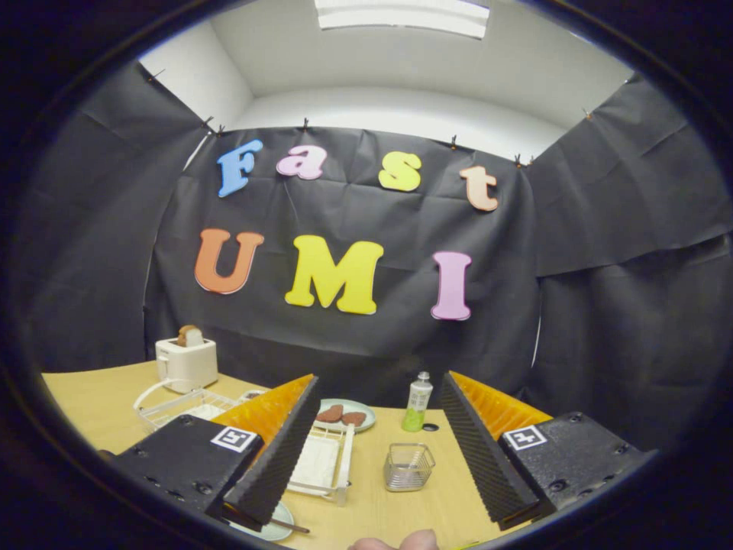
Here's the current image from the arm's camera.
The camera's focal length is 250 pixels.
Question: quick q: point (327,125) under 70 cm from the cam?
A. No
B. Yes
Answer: A

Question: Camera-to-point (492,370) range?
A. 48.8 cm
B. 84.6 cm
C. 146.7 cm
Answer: B

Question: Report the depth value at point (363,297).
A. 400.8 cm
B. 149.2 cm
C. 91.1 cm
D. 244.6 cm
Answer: C

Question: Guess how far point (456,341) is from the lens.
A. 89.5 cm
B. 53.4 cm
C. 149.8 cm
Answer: A

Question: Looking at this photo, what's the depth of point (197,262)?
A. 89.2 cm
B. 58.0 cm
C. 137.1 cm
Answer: A

